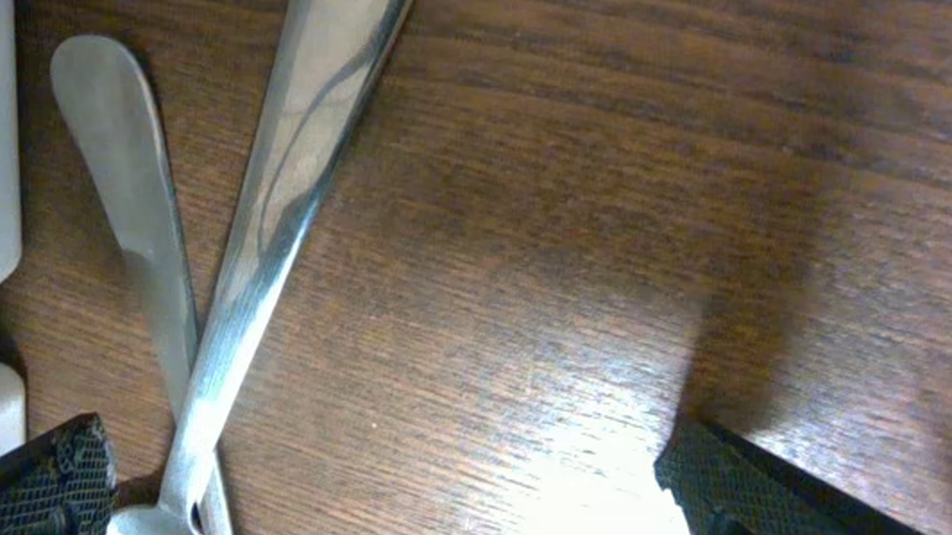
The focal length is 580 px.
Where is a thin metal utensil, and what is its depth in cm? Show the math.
Pixel: (101, 86)
Opposite edges: (81, 36), (197, 348)
Size in the image = sqrt((197 - 81)**2 + (348 - 36)**2) = 333 px
True size ~ 6.0 cm
Depth = focal length * true size / size in the image = 580 * 6.0 / 333 = 10.5 cm
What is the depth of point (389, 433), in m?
0.11
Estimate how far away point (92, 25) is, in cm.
9.9
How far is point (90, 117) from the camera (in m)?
0.10
